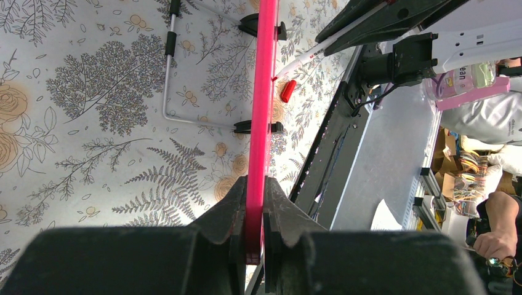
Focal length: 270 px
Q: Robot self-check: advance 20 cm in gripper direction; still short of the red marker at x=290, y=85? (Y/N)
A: Y.
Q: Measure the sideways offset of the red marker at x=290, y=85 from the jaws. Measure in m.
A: Right: 0.049 m.
